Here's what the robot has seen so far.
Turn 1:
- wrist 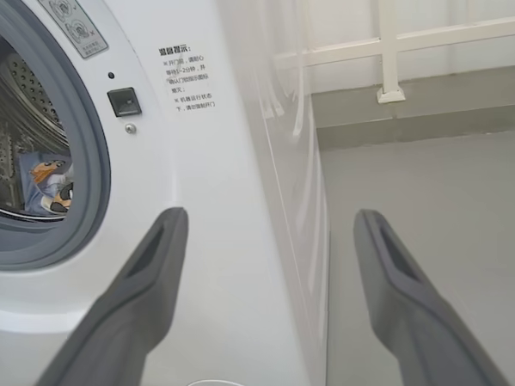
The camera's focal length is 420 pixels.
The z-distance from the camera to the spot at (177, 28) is 10.3in.
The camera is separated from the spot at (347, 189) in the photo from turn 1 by 35.8in.
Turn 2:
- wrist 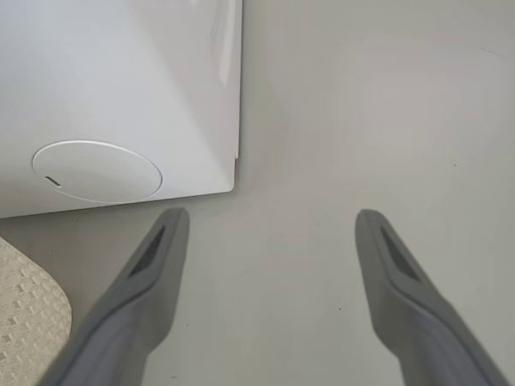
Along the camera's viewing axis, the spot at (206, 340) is 15.5in out.
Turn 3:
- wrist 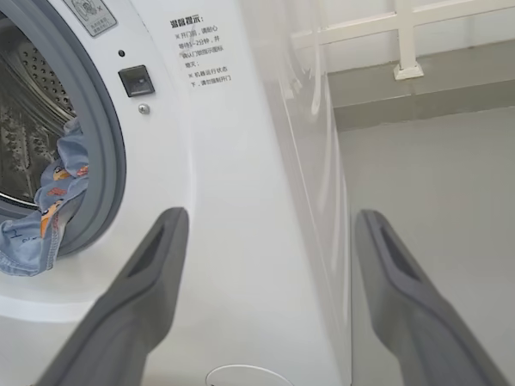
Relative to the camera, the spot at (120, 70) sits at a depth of 11.9in.
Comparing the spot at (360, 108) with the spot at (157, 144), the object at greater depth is the spot at (360, 108).
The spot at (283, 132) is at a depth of 12.4in.
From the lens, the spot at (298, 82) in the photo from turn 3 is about 15.1in away.
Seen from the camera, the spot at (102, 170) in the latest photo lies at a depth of 14.3in.
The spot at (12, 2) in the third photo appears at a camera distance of 11.0in.
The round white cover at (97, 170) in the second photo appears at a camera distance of 14.3in.
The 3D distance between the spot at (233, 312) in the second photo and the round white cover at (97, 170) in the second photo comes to 7.0in.
